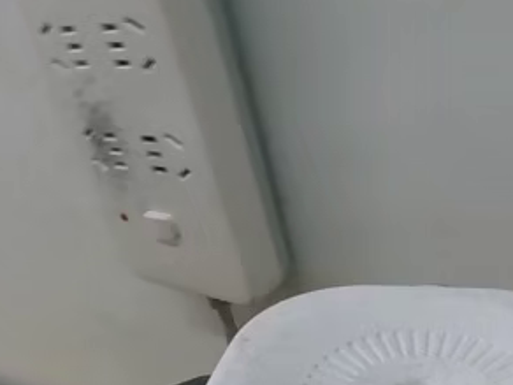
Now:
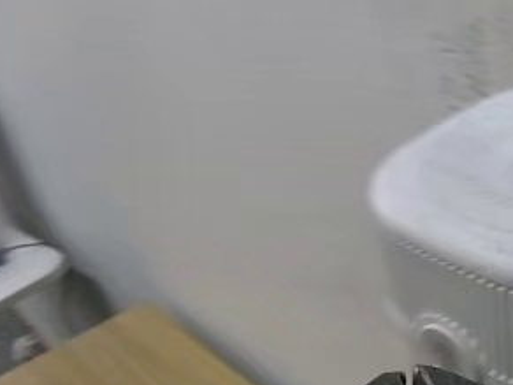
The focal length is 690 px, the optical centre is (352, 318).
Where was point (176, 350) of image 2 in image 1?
out of view
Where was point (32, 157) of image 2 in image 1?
out of view
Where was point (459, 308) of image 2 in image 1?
moved
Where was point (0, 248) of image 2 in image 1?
out of view
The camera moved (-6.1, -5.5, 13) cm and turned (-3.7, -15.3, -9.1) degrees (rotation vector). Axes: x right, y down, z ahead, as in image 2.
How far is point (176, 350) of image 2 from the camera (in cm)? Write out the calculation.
Match in image 1: out of view, so can't triangulate
Estimated depth ≈ 58.1 cm
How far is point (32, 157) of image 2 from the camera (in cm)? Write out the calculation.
Match in image 1: out of view, so can't triangulate
Estimated depth ≈ 73.9 cm
